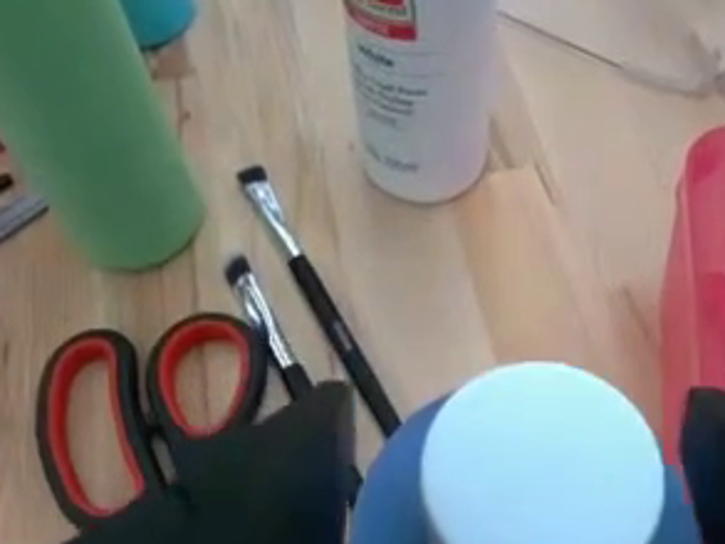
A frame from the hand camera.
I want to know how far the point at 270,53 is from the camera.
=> about 36.5 cm
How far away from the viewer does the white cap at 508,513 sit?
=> about 8.5 cm
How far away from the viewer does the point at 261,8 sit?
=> about 38.2 cm
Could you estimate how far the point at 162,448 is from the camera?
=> about 26.7 cm
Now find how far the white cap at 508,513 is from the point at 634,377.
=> about 19.4 cm
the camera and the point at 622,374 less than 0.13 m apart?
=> no
